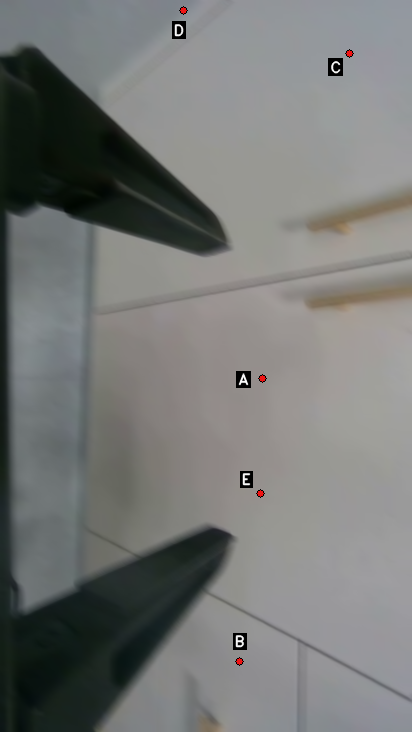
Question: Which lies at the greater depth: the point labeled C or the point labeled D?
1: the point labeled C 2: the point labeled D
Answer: 2: the point labeled D

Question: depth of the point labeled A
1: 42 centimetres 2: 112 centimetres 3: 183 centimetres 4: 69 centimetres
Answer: 1: 42 centimetres

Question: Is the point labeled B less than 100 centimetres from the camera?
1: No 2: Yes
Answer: 2: Yes

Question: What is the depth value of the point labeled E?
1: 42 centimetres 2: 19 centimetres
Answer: 1: 42 centimetres

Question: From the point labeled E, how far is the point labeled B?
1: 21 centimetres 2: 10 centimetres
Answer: 1: 21 centimetres

